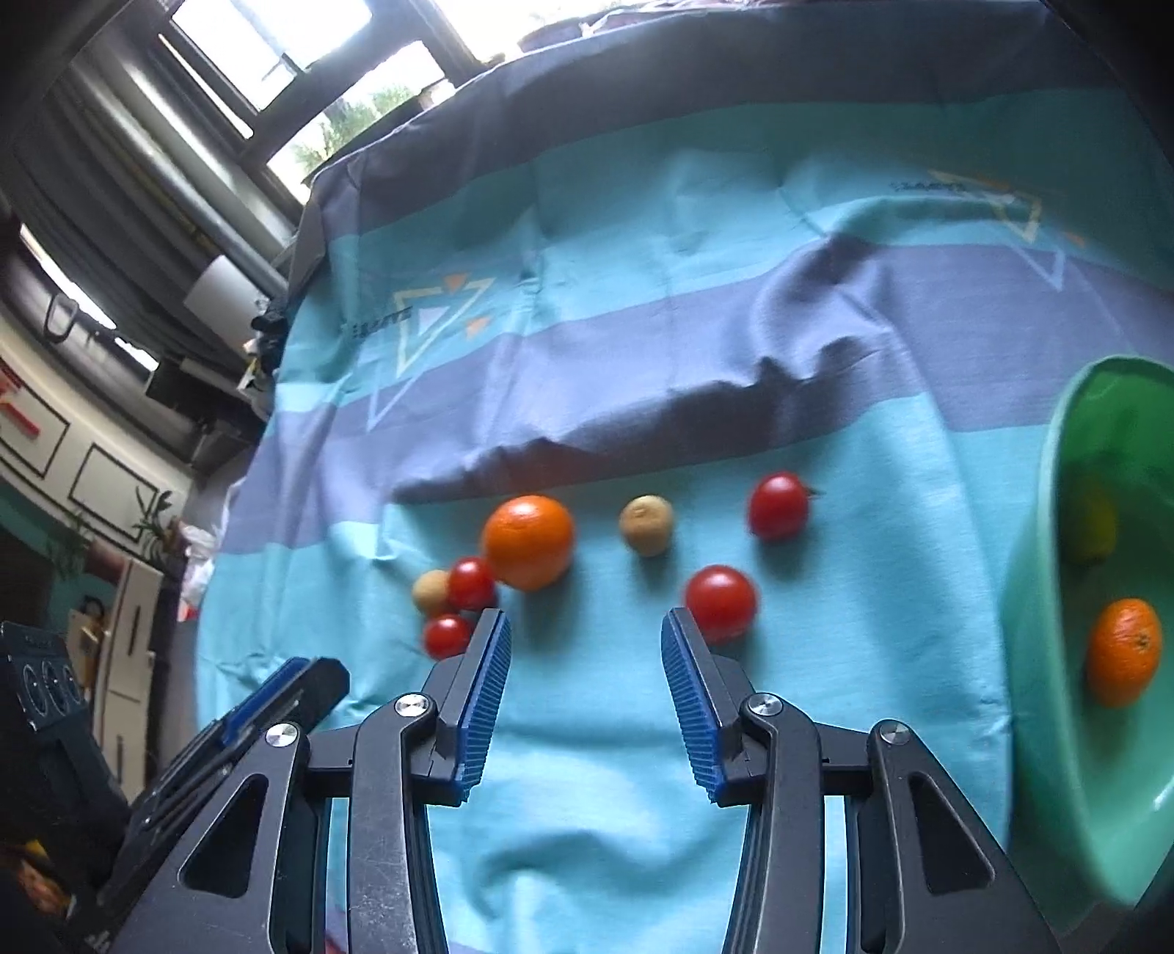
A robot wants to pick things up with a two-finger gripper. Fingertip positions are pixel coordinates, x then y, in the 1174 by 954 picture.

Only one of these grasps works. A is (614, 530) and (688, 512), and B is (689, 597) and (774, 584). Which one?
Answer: A

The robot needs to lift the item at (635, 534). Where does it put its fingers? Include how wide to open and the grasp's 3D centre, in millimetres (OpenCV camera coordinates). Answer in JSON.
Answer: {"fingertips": [[611, 561], [693, 501]], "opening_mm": 48, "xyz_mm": [32, 13, 211]}

